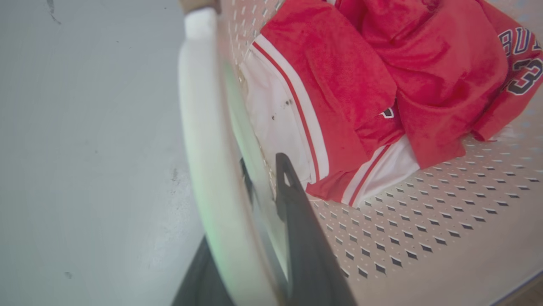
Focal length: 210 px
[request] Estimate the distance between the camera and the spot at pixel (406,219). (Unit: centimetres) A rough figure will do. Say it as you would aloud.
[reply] twenty-one centimetres
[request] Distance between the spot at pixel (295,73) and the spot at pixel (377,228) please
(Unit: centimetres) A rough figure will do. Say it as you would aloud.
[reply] seventeen centimetres
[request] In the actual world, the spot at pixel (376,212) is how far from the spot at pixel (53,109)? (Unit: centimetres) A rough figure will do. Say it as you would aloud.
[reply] forty-seven centimetres
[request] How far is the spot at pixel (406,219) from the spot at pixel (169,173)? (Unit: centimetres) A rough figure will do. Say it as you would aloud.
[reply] thirty-two centimetres
